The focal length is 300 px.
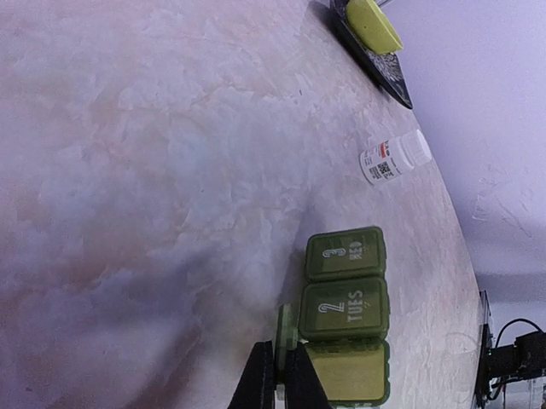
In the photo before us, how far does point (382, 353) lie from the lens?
107 mm

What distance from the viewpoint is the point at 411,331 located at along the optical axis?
23.5cm

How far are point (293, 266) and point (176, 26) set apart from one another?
154mm

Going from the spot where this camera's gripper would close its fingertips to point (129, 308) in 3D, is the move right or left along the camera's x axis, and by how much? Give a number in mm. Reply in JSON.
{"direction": "left", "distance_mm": 51}

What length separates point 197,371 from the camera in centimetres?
10.0

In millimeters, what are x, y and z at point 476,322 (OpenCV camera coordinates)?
(385, 224, 454)

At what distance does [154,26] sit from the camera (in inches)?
5.47

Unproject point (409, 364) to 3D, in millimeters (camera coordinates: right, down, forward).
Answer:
(116, 137, 216)

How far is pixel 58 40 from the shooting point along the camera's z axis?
0.314ft

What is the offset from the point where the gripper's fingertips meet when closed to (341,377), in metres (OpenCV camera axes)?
(0.026, 0.018, 0.011)

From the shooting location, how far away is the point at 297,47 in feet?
0.827

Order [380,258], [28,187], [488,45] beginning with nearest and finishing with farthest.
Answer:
[28,187] < [380,258] < [488,45]

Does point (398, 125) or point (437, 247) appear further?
point (398, 125)

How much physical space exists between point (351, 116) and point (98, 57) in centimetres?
23.3

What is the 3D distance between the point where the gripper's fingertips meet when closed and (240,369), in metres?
0.030

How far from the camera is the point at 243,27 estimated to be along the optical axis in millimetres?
201

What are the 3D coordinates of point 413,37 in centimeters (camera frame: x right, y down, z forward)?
(30.6, -37.0, 54.4)

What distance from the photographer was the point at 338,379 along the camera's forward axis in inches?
4.14

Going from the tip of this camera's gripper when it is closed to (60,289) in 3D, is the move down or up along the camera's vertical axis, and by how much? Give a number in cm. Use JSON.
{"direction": "up", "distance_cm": 2.4}

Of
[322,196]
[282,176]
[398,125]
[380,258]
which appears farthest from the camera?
[398,125]

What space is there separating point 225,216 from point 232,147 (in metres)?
0.038

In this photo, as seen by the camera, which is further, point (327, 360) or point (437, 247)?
point (437, 247)

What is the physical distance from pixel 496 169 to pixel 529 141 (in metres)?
0.099

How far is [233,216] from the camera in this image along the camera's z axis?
13.8 cm

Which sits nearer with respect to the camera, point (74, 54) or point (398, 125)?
point (74, 54)

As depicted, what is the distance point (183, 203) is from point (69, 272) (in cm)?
5.5
